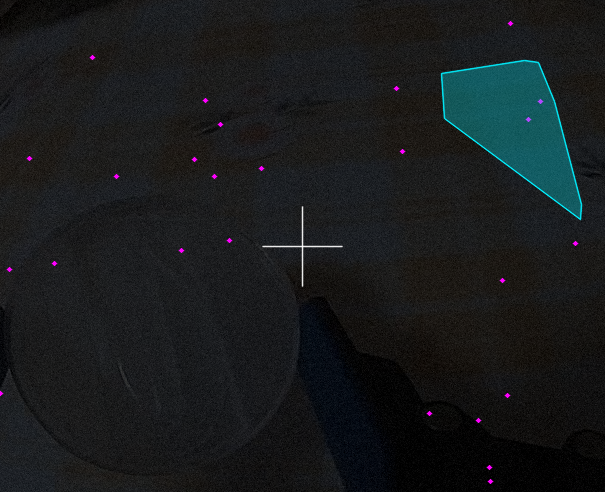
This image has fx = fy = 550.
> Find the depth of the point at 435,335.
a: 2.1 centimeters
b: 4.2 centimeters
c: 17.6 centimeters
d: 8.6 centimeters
c
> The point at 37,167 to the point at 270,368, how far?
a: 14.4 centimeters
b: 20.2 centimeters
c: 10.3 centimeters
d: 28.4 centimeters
b
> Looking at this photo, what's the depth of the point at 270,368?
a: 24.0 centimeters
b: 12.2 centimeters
b
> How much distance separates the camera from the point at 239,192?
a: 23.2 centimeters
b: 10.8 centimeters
a
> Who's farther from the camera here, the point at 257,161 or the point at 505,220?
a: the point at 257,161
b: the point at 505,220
a
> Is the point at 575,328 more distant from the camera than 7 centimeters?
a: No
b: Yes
b
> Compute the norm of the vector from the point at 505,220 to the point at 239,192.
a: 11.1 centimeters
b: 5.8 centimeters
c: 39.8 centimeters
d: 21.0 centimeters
a
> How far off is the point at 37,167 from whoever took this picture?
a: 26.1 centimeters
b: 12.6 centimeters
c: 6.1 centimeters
a
